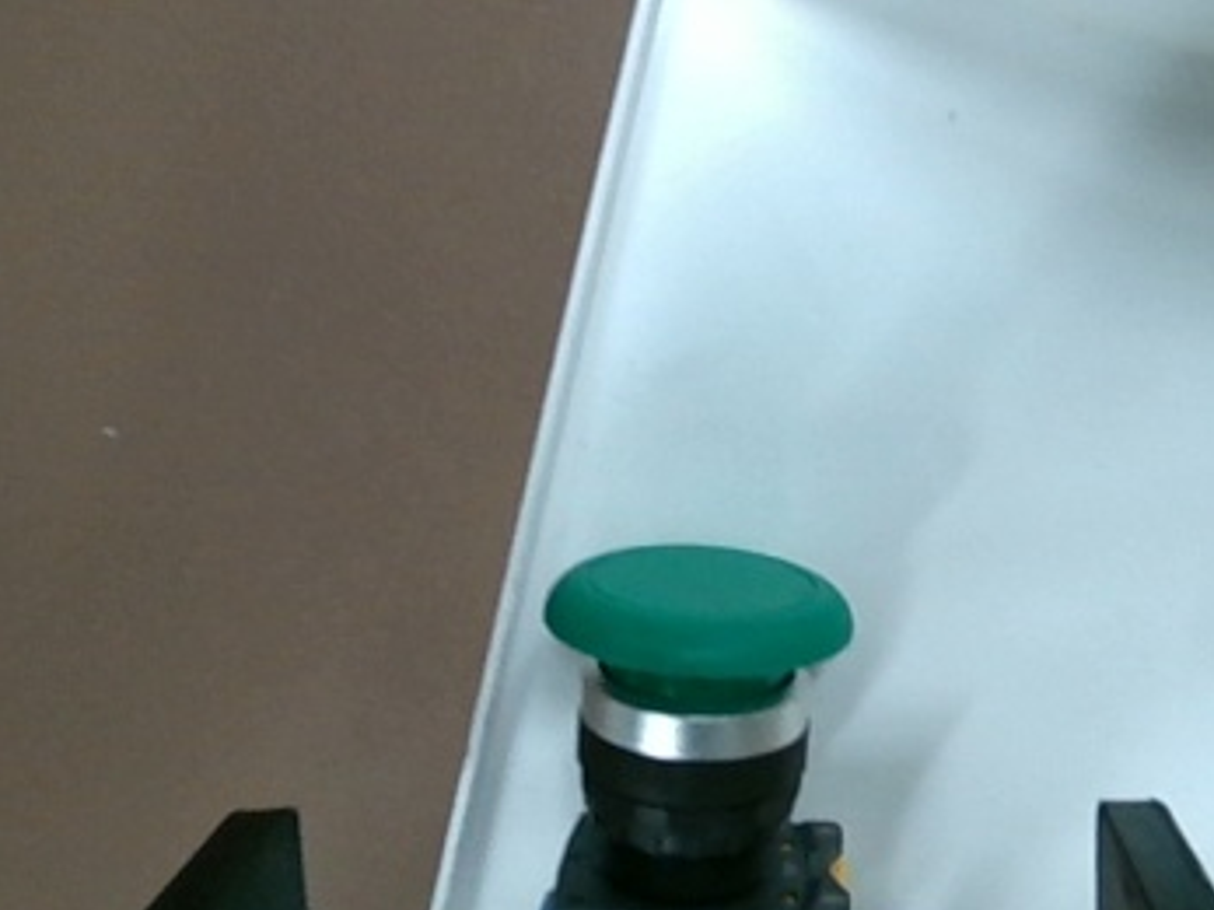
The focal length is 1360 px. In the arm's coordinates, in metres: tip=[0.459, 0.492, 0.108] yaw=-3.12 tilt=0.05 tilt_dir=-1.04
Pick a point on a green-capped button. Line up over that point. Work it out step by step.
Green-capped button: at (697, 628)
Spot straight below the gripper: (699, 831)
Gap right in the picture ≈ 0.001 m
Gap up in the picture ≈ 0.025 m
Picture right, in the arm's axes = (cos(yaw), sin(yaw)) = (cos(-3.12), sin(-3.12)) = (-1.000, -0.022)
Picture up, in the arm's axes = (-sin(yaw), cos(yaw)) = (0.022, -1.000)
Move = gap right × picture right + gap up × picture up = 0.001 × (-1.000, -0.022) + 0.025 × (0.022, -1.000) = (0.000, -0.025) m
New position = tip + move = (0.459, 0.492) + (0.000, -0.025) = (0.459, 0.467) m
Distance to move = √(0.000² + (-0.025)²) = 0.025 m
Lined up before the move (within 0.02 m)? 0.025 ≥ 0.02, so no
